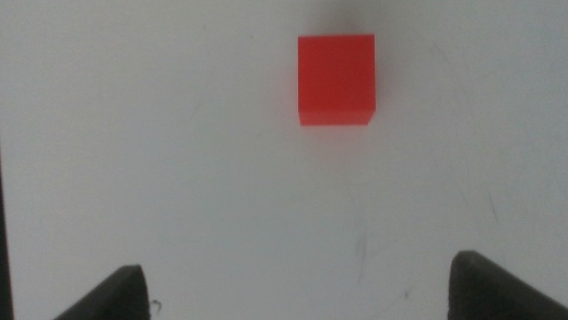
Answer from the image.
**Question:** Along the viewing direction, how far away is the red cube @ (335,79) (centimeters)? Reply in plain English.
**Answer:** Along the camera's viewing axis, the red cube @ (335,79) is 30.4 centimeters out.

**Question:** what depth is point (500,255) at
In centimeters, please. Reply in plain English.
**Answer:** The camera sees point (500,255) at a depth of 33.1 centimeters.

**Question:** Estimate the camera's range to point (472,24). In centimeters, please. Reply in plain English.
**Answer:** The z-distance from the camera to point (472,24) is 35.2 centimeters.

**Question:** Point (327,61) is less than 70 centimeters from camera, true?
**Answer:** Yes.

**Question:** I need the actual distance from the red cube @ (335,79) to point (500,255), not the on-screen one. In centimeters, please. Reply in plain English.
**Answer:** The distance separating the red cube @ (335,79) and point (500,255) is roughly 16.3 centimeters.

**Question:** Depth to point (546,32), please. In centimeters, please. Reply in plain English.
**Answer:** The z-distance from the camera to point (546,32) is 34.8 centimeters.

